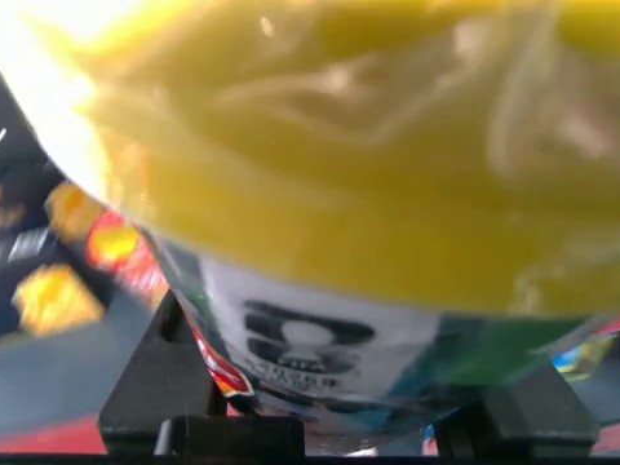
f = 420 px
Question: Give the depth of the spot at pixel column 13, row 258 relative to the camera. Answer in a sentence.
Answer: The camera is 0.350 m from the spot at pixel column 13, row 258.

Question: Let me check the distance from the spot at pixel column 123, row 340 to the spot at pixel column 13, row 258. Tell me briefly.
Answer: Around 0.121 m.

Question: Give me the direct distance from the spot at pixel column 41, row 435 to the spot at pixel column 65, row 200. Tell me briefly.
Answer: About 0.254 m.

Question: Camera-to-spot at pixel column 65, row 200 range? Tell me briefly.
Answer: That's 0.476 m.

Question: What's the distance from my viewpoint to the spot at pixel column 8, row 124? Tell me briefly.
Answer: About 0.445 m from the camera.

